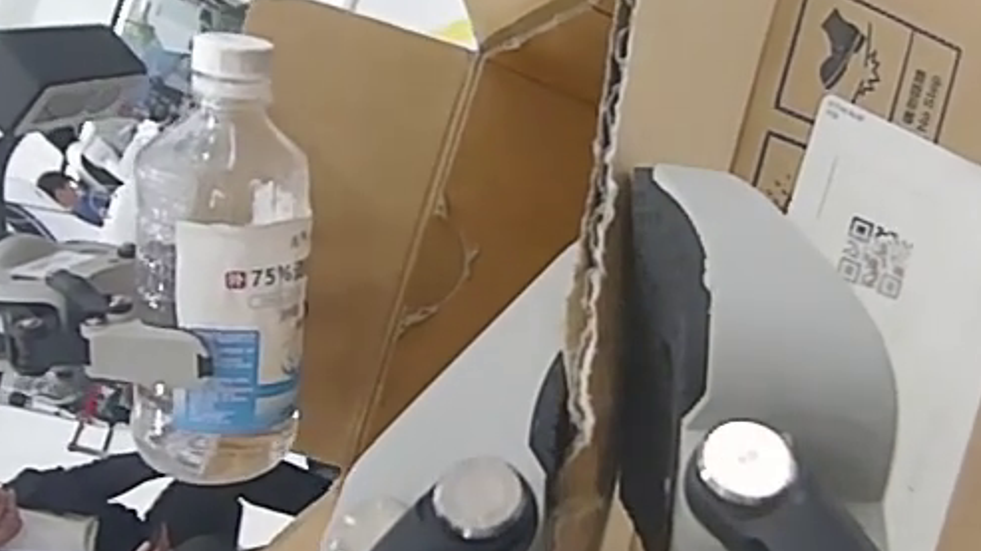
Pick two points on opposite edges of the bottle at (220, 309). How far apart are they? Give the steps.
Real span ≈ 17.3 cm
Endpoints: (219, 482), (223, 34)
Span in pixels = √((223 - 219)² + (482 - 34)²) = 448 px
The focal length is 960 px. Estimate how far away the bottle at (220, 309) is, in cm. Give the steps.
Depth = focal length × real span / span in pixels = 960 × 17.3 / 448 = 37.1 cm
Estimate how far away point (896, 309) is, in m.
0.209
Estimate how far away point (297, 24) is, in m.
0.365
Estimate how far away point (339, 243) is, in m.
0.376
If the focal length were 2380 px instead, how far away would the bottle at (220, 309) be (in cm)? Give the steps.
Depth = focal length × real span / span in pixels = 2380 × 17.3 / 448 = 91.9 cm
